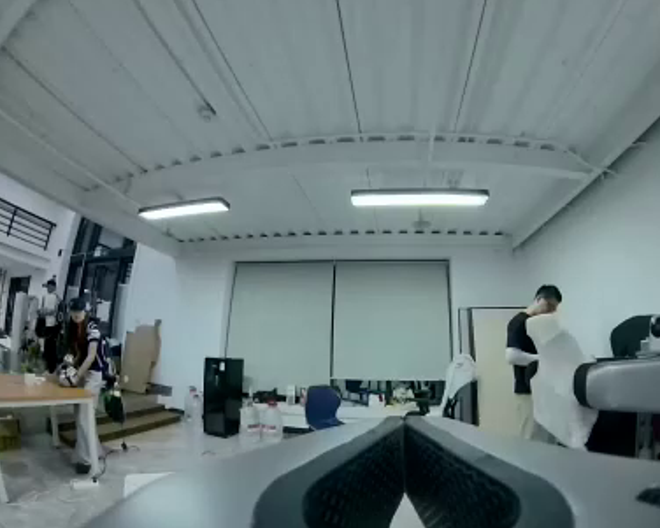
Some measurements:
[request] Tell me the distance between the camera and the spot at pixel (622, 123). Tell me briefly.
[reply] It's 1.12 m away.
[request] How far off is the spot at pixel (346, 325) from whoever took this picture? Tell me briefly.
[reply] The spot at pixel (346, 325) sits about 4.04 m away.
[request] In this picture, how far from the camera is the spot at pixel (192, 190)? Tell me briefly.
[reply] The spot at pixel (192, 190) sits about 3.15 m away.
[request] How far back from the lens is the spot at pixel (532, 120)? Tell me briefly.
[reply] The camera is 1.52 m from the spot at pixel (532, 120).
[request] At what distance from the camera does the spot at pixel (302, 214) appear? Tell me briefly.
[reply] The spot at pixel (302, 214) sits about 3.63 m away.
